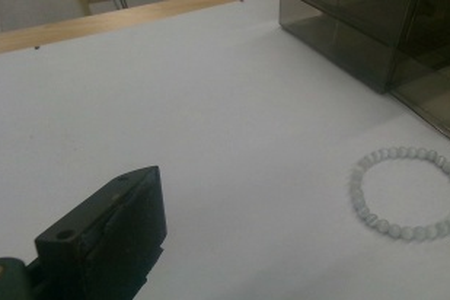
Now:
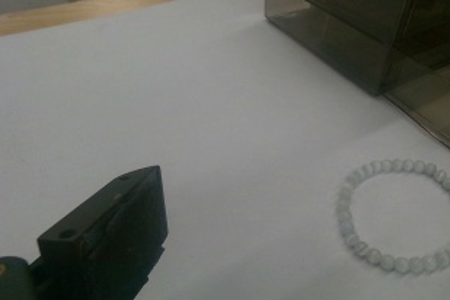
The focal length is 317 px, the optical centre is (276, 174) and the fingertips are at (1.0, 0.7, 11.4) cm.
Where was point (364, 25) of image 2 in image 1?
[371, 30]
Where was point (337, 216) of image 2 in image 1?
[350, 194]
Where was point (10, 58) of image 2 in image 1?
[53, 64]
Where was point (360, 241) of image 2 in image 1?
[371, 213]
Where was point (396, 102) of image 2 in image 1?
[401, 99]
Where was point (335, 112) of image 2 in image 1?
[346, 108]
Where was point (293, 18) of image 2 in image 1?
[306, 25]
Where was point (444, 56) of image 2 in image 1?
[445, 57]
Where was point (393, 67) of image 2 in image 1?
[398, 67]
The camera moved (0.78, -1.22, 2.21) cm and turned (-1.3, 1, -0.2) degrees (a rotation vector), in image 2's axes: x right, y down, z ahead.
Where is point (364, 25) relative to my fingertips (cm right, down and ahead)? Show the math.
Same point in image 1: (371, 30)
Lens distortion: small
With the camera's turn undone = (371, 30) rotated by (1.3, -1, 0.2) degrees = (366, 22)
Disparity in y = 22 - 25 = -3 px, too small to triangulate
Estimated depth ≈ 18.6 cm
Right of the camera = (x - centre x) × depth / focal length = (364 - 276) × 18.6 / 317 = 5.2 cm
Down from the camera = (y - centre y) × depth / focal length = (25 - 174) × 18.6 / 317 = -8.7 cm
Offset = (right, down, depth) - fingertips = (5.2, -8.7, 18.6) - (1.0, 0.7, 11.4) = (4.2, -9.4, 7.2) cm
Would closing now pinch that exact spot? no
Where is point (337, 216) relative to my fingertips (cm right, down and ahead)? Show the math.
Same point in image 1: (350, 194)
Lens distortion: small
With the camera's turn undone = (350, 194) rotated by (1.3, -1, 0.2) degrees = (344, 187)
Disparity in y = 187 - 216 = -29 px
Pixels from centre = 187 - 174 = 13 px
Depth = (focal length × move down - pixels from centre × move ahead) / disparity = (317 × (-1.22) - 13 × 2.21) / (-29) = (-386.74 - 28.73) / (-29) = -415.47 / (-29) = 14.3 cm
Right of the camera = (x - centre x) × depth / focal length = (337 - 276) × 14.3 / 317 = 2.8 cm
Down from the camera = (y - centre y) × depth / focal length = (216 - 174) × 14.3 / 317 = 1.9 cm
Offset = (right, down, depth) - fingertips = (2.8, 1.9, 14.3) - (1.0, 0.7, 11.4) = (1.8, 1.2, 2.9) cm
Would closing now pinch that exact spot? no
